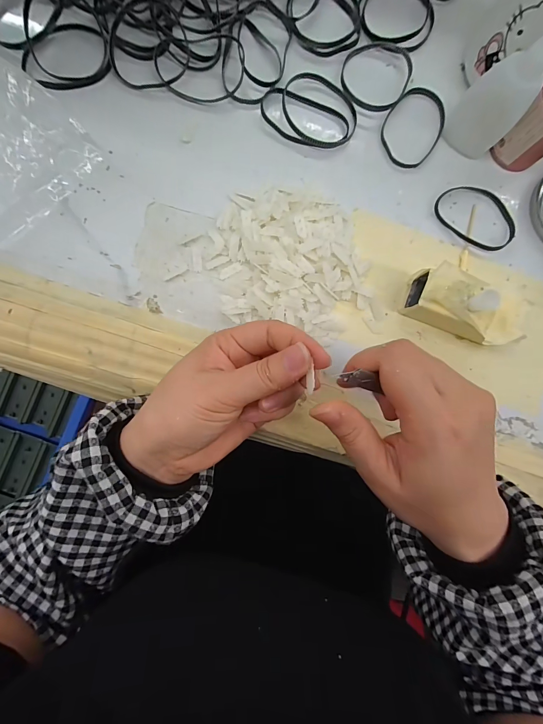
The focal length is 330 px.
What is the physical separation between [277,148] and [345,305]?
13.9 cm

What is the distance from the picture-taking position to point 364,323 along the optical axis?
0.875 feet

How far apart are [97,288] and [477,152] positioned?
1.077 feet

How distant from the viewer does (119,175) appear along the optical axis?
0.259 m

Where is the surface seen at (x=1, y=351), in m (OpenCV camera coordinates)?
(-0.202, -0.008, 0.245)

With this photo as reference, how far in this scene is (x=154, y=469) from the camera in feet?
0.660

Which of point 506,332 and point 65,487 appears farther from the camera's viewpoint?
point 506,332

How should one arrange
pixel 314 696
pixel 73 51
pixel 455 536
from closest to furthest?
pixel 455 536
pixel 73 51
pixel 314 696

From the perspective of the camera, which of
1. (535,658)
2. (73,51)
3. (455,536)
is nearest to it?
(455,536)

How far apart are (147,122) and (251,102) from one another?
3.33 inches

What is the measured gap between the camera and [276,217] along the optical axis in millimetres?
253

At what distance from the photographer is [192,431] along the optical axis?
180mm

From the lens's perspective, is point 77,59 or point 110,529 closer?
point 110,529

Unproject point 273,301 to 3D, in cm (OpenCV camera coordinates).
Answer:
(0.2, -4.7, 25.2)

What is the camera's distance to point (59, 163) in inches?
9.66

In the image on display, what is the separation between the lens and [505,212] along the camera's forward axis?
279 mm

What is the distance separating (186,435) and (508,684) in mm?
273

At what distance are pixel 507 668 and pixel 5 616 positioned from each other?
327mm

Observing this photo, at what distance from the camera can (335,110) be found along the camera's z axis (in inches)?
10.54

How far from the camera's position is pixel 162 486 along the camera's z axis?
0.680ft

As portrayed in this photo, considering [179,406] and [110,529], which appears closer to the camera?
[179,406]

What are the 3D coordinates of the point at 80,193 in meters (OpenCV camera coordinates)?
(-0.150, -0.132, 0.257)

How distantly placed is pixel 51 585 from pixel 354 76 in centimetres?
44.3
